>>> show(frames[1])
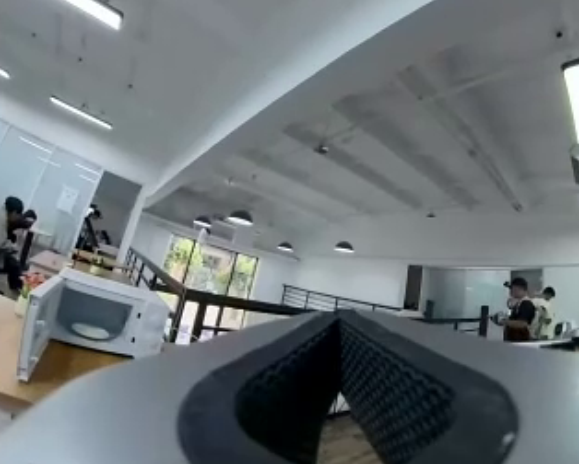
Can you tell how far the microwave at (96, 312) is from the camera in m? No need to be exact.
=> 1.2
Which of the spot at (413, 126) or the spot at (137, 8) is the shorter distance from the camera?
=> spot at (137, 8)
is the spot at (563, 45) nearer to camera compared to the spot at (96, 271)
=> yes
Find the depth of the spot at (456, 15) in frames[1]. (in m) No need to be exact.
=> 0.6
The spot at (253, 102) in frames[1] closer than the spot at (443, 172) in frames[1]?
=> yes
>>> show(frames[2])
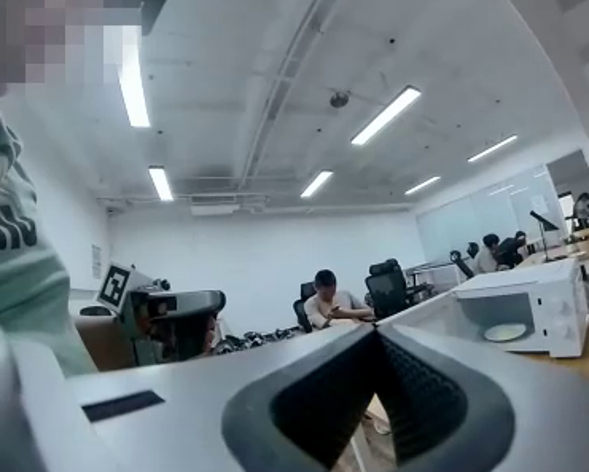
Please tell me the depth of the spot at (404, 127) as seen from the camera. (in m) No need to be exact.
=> 4.2
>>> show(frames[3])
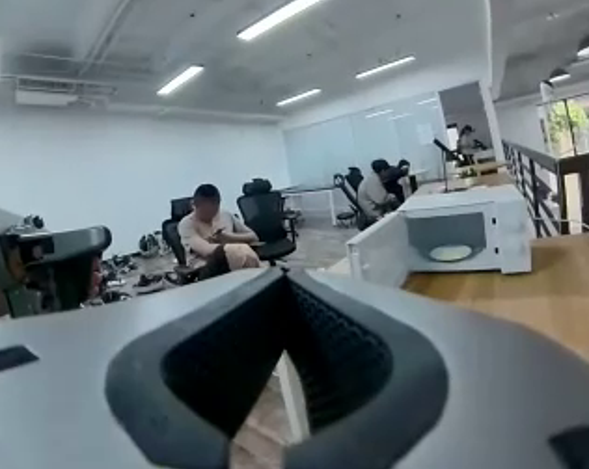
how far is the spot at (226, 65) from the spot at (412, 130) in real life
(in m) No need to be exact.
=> 4.2
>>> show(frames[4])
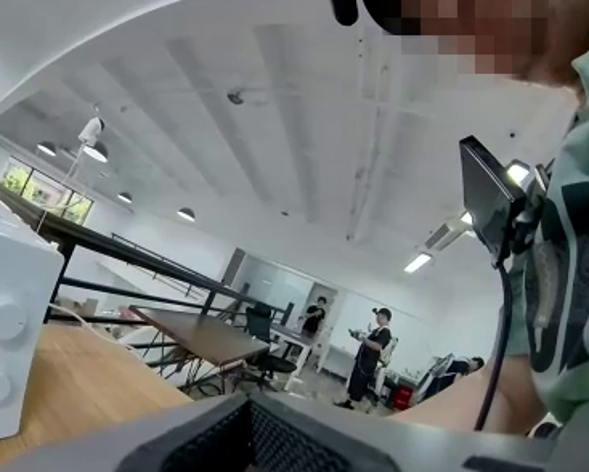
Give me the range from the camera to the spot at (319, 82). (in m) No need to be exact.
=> 2.9
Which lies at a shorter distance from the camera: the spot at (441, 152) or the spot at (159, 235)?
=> spot at (441, 152)
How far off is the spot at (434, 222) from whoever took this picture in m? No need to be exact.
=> 4.3
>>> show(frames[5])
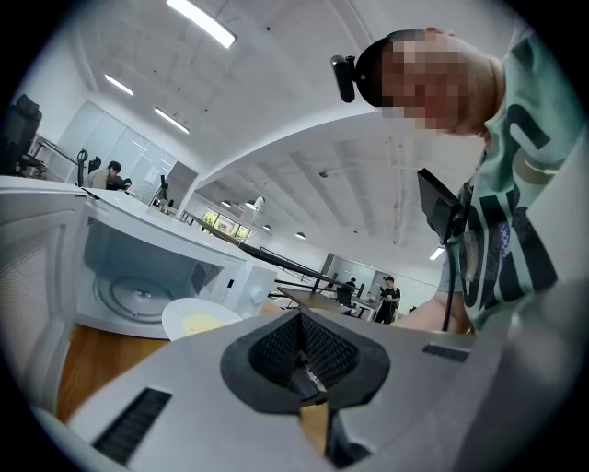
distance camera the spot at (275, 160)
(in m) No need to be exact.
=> 4.1
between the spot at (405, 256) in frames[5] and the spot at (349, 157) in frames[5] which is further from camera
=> spot at (405, 256) in frames[5]
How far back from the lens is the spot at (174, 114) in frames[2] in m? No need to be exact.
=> 3.1
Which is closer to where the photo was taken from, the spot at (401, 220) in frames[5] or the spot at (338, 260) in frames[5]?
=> spot at (401, 220) in frames[5]
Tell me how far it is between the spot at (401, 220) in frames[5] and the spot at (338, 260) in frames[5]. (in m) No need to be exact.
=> 3.6
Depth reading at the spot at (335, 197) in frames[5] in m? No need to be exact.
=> 4.8
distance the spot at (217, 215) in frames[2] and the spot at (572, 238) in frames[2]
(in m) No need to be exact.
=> 6.3
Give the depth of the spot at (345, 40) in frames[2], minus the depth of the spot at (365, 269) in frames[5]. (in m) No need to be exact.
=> -3.8
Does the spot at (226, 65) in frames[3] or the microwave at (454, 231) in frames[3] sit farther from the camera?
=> spot at (226, 65) in frames[3]
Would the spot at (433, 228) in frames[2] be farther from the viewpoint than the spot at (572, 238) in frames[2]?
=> yes
